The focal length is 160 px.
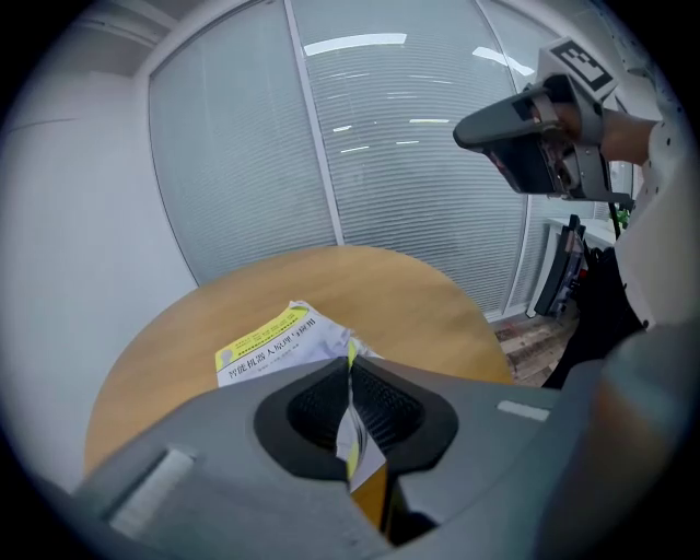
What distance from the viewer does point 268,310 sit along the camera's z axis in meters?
0.34

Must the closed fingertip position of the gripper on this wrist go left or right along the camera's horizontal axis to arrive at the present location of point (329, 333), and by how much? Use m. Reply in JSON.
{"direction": "left", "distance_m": 0.037}

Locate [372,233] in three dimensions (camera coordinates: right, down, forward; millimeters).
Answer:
(108, -209, 773)

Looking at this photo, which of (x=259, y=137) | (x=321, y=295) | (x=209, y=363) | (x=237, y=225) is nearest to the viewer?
(x=209, y=363)

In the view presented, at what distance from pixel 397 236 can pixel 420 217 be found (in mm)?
146

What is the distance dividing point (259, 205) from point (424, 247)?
33.76 inches

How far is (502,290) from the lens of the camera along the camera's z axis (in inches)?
34.82

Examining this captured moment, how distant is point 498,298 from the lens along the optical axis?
2.995 ft

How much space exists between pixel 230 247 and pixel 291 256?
474 mm

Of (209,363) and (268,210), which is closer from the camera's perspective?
(209,363)

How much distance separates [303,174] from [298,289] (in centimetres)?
56.4

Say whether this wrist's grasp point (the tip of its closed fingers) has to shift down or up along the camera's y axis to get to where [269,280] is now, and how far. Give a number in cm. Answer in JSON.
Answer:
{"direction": "up", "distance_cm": 4.2}

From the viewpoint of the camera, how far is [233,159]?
24.05 inches

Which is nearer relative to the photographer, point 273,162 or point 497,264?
point 273,162

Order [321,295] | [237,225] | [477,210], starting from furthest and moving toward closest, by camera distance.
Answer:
[237,225]
[477,210]
[321,295]

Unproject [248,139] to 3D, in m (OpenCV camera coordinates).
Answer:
(-0.479, -0.653, 0.572)

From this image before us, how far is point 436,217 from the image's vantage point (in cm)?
72.0

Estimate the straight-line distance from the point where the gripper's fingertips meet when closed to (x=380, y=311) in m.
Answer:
0.17

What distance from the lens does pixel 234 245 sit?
81.9 cm

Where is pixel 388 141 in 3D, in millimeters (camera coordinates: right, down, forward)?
(167, -581, 580)

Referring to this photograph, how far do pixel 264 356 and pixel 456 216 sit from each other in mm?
923

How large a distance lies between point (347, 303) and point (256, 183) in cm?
76.3

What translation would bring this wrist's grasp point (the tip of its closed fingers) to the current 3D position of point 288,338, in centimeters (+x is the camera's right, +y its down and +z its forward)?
(-10.1, 4.0, 12.3)

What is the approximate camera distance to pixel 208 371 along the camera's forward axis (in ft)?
0.65

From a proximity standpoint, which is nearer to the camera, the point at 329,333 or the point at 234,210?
the point at 329,333

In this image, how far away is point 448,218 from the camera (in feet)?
2.36

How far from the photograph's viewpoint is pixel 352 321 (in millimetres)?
269
